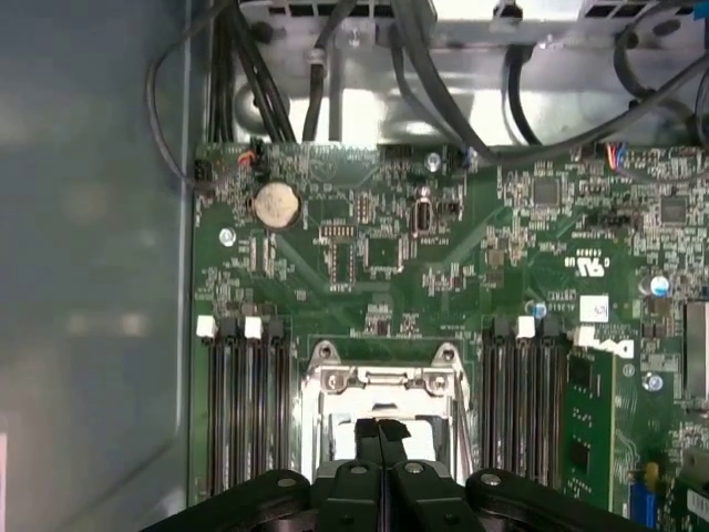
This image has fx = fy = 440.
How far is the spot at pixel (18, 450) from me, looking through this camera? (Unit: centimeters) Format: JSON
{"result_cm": 10.6}
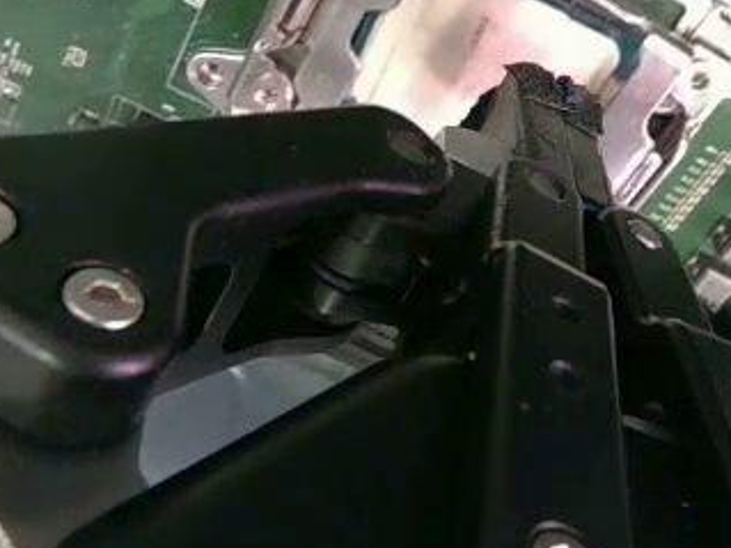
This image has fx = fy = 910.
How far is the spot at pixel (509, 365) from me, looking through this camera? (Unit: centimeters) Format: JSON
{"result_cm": 8.0}
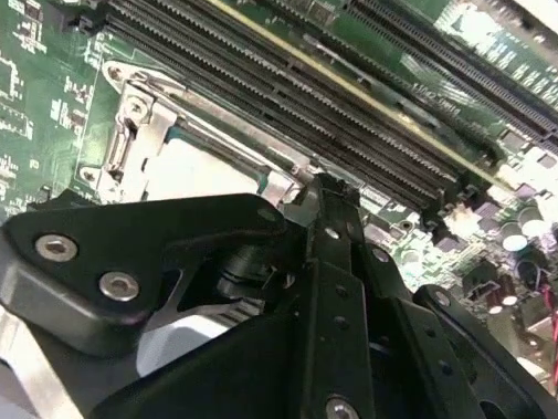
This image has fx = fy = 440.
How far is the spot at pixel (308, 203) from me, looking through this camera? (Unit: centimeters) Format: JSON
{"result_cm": 13.9}
